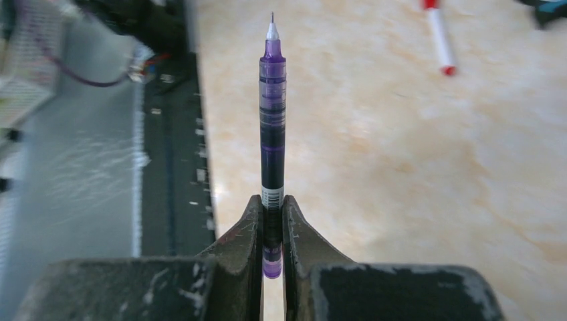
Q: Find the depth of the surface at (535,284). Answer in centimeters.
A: 19.2
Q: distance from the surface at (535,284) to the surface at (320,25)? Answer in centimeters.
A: 30.8
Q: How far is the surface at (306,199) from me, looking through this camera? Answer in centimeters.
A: 28.2
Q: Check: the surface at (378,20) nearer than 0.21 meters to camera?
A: No
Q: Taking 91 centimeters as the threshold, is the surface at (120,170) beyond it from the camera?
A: No
